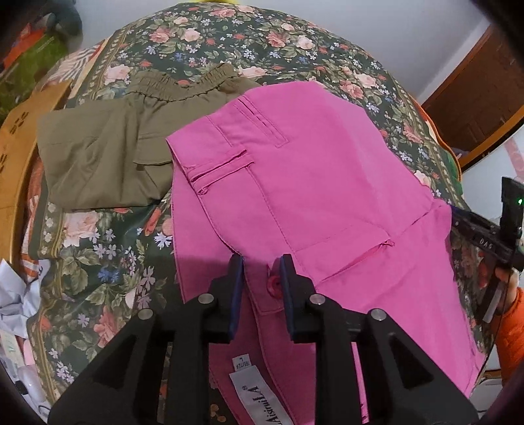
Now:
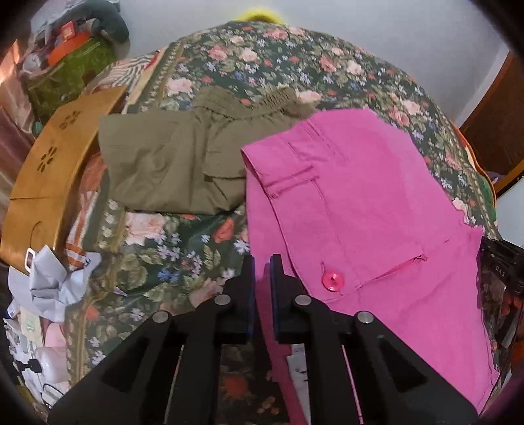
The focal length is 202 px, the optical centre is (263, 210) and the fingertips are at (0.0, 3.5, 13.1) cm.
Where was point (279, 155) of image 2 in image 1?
[207, 142]
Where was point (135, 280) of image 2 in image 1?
[78, 284]
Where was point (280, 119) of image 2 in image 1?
[216, 97]
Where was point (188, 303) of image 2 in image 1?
[124, 305]
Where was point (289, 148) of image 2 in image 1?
[219, 132]
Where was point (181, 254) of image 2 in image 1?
[118, 251]
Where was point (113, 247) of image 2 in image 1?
[53, 252]
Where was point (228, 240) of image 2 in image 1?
[153, 232]
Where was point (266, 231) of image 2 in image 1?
[193, 228]
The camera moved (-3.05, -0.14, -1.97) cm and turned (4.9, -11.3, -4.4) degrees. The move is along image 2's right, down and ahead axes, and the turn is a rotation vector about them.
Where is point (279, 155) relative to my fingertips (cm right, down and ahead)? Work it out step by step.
Match in image 1: (207, 142)
Lens distortion: too large to triangulate
Depth ≈ 19.1 cm
Right of the camera ≈ 1.6 cm
Down from the camera ≈ -5.4 cm
From the fingertips = (right, down, depth) − fingertips = (1.6, -5.4, 19.1) − (0.0, 3.5, 13.1) = (1.6, -8.9, 6.0) cm
If I closed now, would that point be between the fingertips? no
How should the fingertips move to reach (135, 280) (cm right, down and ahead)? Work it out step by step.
Match in image 1: (78, 284)
Lens distortion: too large to triangulate
Depth ≈ 18.1 cm
Right of the camera ≈ -14.2 cm
Down from the camera ≈ 7.8 cm
From the fingertips = (right, down, depth) − fingertips = (-14.2, 7.8, 18.1) − (0.0, 3.5, 13.1) = (-14.2, 4.3, 5.0) cm
If I closed now, would that point be between the fingertips? no
